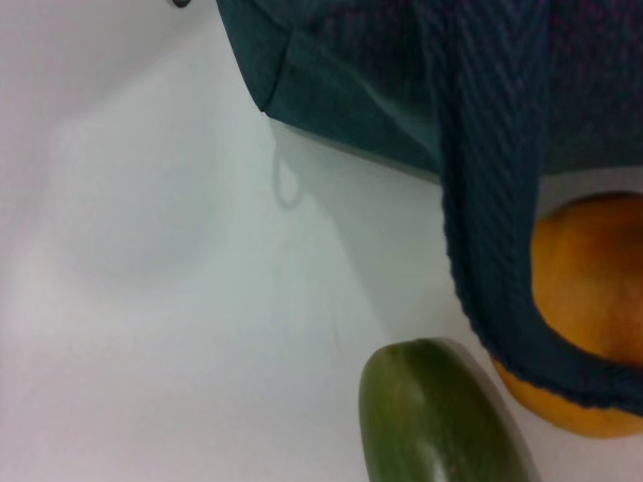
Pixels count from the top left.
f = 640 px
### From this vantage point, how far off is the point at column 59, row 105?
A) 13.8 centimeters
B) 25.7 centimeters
B

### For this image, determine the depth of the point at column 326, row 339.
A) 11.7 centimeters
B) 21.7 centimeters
B

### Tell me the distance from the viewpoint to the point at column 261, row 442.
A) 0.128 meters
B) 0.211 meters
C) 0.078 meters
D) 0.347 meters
B

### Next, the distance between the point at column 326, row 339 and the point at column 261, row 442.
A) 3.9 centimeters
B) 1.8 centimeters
A

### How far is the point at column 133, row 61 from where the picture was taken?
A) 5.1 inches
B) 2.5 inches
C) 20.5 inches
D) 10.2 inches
D

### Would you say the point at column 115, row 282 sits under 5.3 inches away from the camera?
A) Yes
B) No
B

